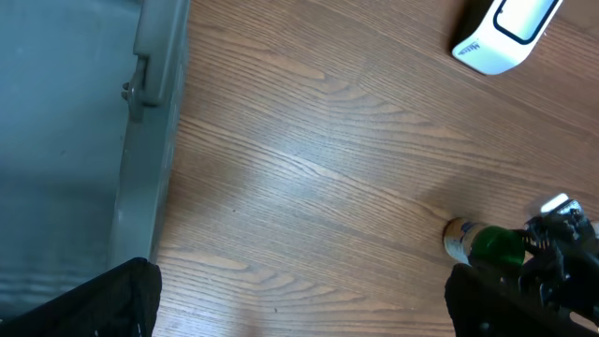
lateral correction for the green-lidded jar:
Right: 25 cm
the grey bin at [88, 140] sideways correction:
Left: 25 cm
end effector to the green-lidded jar axial:
24 cm
the grey bin depth along approach from the fingertips:
27 cm
